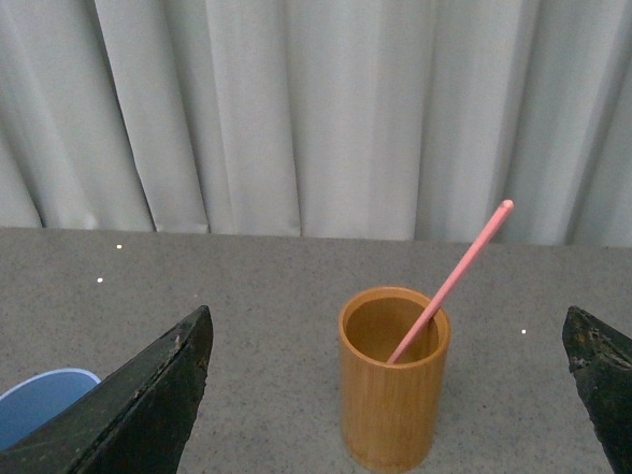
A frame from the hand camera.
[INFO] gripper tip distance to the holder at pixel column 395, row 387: 20.5 centimetres
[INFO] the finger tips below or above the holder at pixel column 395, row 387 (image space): above
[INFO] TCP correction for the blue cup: 21.0 centimetres to the left and 17.6 centimetres down
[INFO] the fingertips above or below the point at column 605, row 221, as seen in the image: below
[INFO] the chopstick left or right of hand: right
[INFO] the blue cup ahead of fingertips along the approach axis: 10.9 centimetres
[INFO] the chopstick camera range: 30.2 centimetres
